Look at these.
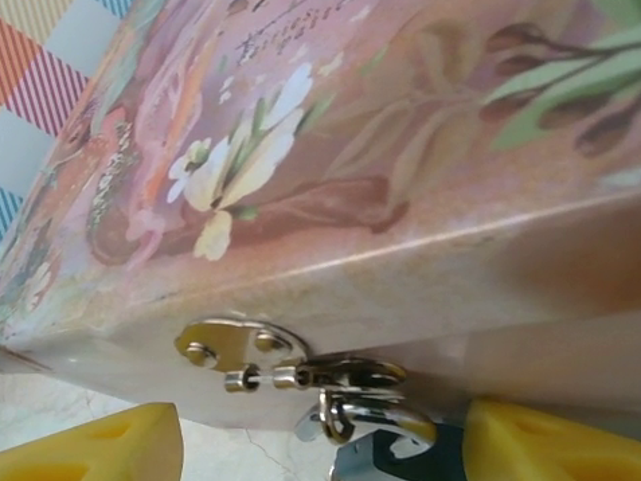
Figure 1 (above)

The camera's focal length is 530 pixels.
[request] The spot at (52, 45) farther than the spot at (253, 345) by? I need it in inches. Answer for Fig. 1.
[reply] 22.1 inches
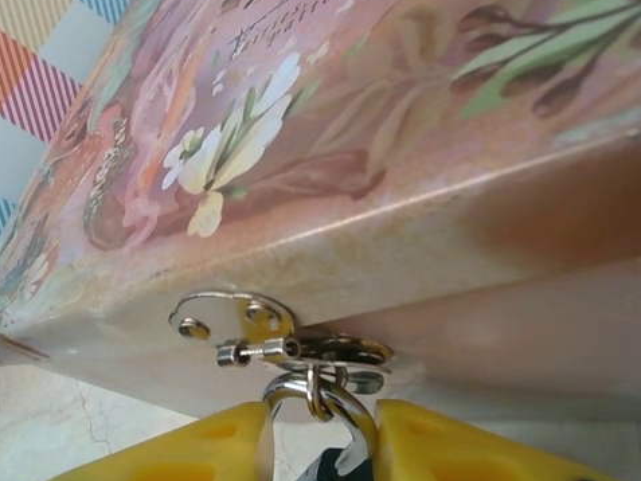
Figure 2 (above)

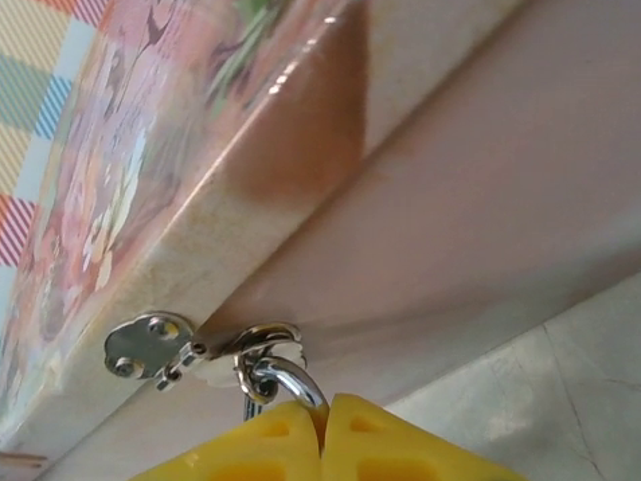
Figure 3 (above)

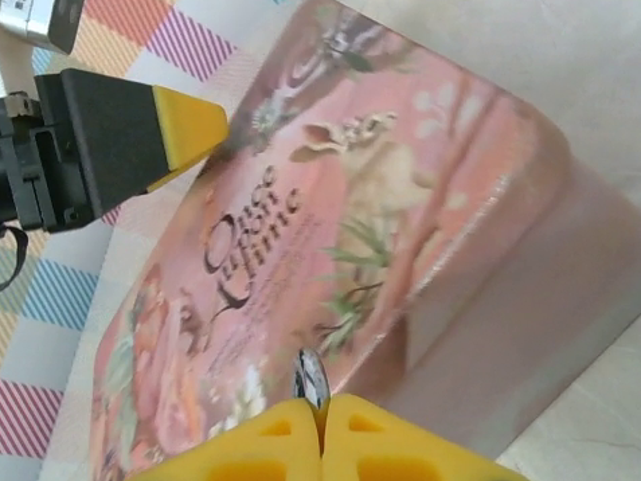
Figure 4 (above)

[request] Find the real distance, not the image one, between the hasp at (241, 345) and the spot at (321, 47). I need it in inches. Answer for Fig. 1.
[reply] 1.8 inches
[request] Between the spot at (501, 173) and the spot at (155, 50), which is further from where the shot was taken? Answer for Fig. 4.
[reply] the spot at (155, 50)
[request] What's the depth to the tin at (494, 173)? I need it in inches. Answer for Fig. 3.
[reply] 2.8 inches
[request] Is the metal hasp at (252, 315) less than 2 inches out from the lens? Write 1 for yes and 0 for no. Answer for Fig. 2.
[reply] 0
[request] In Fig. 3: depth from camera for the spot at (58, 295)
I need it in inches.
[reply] 4.7 inches
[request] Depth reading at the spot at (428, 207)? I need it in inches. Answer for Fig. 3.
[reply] 2.9 inches
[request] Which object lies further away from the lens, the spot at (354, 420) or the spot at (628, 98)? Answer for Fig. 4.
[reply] the spot at (628, 98)
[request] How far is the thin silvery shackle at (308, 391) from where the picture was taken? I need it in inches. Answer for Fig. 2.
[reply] 3.4 inches
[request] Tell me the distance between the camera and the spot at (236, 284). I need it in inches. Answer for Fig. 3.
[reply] 3.1 inches
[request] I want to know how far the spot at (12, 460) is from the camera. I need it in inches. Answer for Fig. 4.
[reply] 26.6 inches
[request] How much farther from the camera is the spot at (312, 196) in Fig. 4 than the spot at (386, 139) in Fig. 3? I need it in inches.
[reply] 4.6 inches
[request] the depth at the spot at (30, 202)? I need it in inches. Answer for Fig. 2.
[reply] 6.5 inches
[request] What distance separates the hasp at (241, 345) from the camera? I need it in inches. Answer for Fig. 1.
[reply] 3.0 inches
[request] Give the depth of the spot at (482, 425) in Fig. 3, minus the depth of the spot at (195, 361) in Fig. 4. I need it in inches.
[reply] -3.3 inches
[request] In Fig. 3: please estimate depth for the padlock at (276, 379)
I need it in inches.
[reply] 3.5 inches
